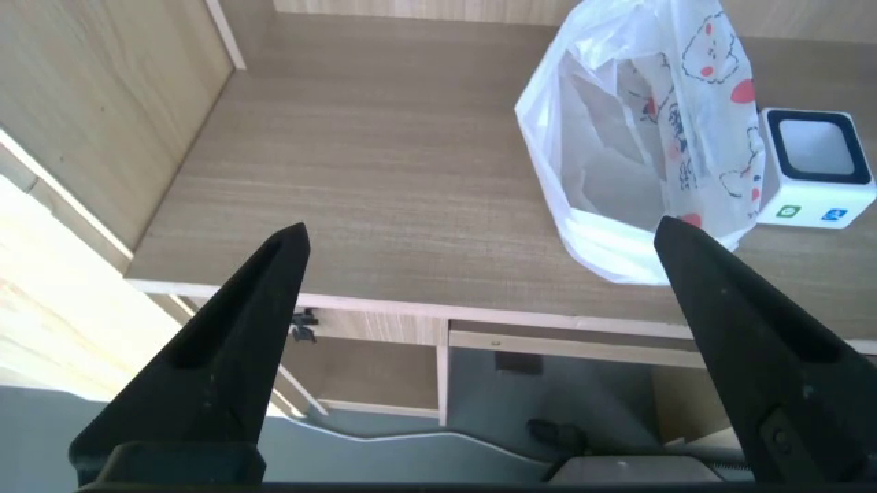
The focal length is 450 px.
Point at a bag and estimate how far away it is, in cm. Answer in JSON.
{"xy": [644, 123], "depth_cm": 53.1}
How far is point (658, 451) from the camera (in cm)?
100.6
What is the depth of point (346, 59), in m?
0.605
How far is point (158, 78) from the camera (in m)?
0.451
